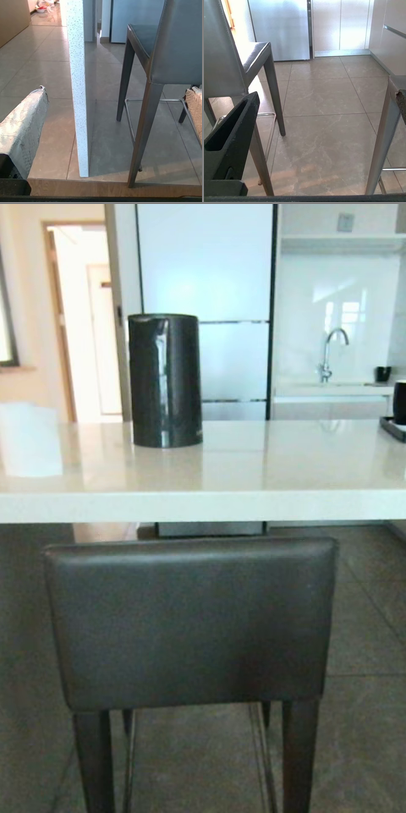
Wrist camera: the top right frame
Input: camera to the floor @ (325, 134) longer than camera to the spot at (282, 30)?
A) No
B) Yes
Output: A
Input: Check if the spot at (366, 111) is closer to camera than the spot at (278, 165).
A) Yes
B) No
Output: B
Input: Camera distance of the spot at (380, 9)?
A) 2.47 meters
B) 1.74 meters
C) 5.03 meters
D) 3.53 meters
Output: B
